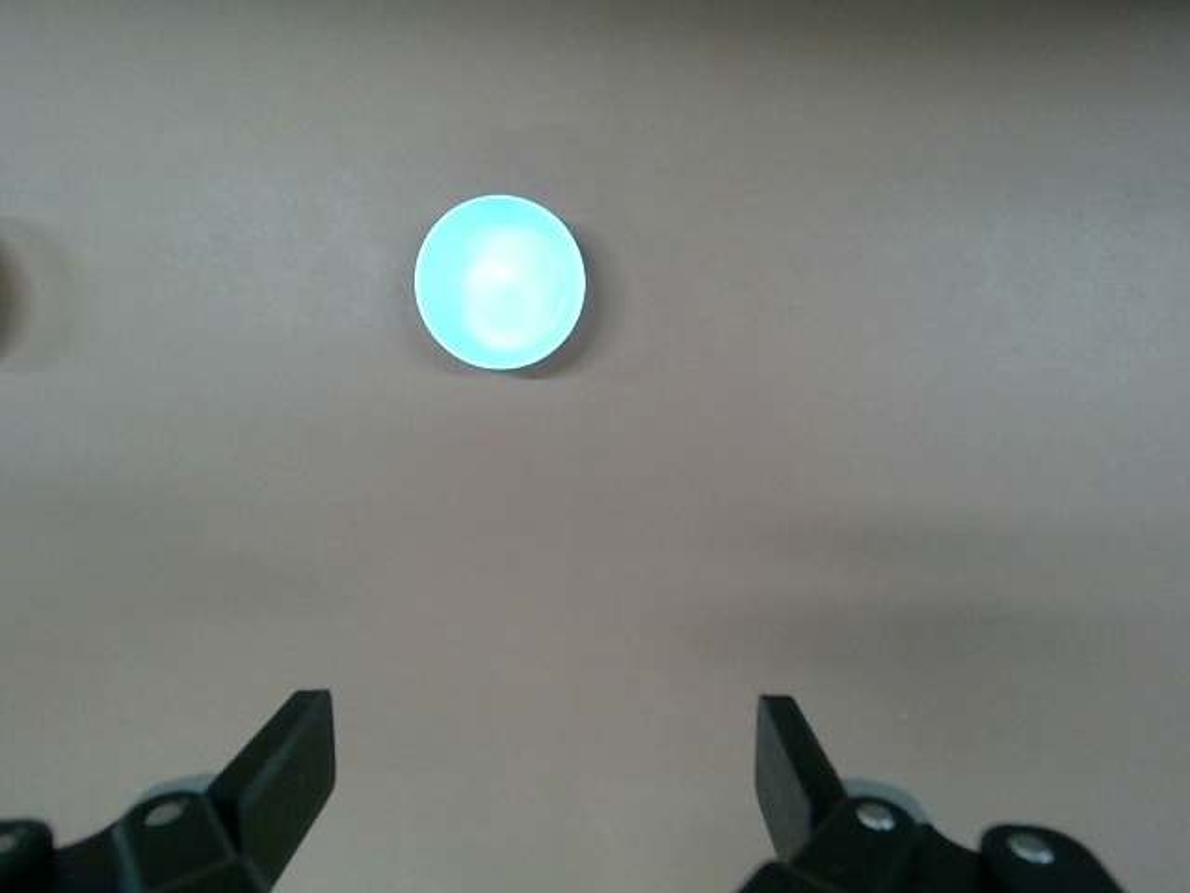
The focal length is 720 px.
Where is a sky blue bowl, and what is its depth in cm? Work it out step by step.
Position in the image: (497, 278)
Opposite edges: (500, 196), (500, 369)
Span in the image = 369 - 196 = 173 px
Actual span ~ 12.3 cm
Distance = focal length * actual span / span in the image = 720 * 12.3 / 173 = 51.2 cm
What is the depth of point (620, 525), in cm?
56.5
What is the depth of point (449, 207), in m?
0.545
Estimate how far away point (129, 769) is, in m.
0.603
